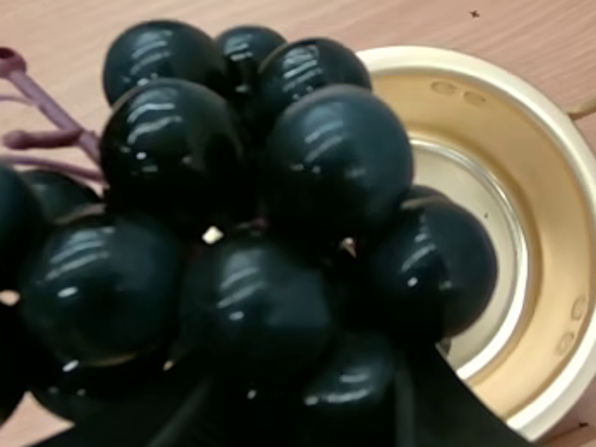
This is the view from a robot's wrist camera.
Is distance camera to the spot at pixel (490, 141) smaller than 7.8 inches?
no
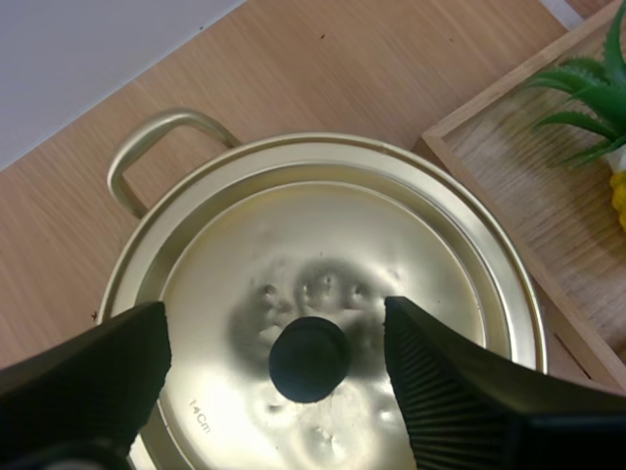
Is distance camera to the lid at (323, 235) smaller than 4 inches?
no
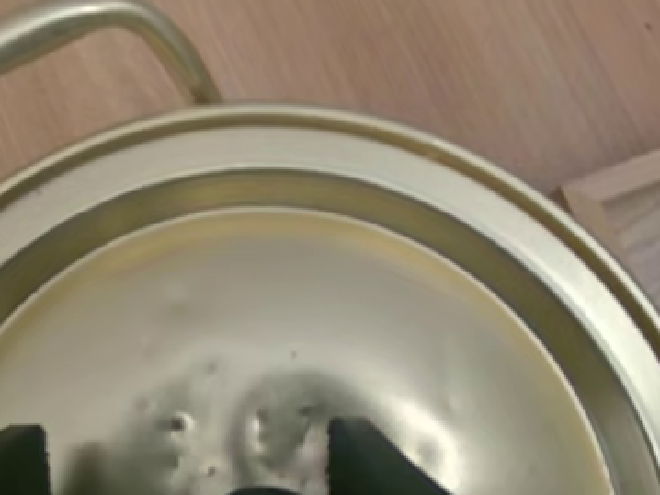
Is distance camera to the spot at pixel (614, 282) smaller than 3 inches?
no
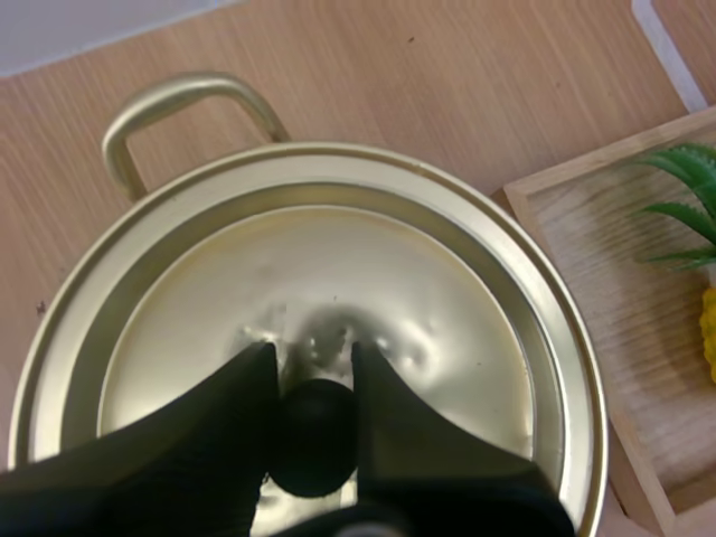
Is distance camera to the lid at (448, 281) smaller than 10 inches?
yes
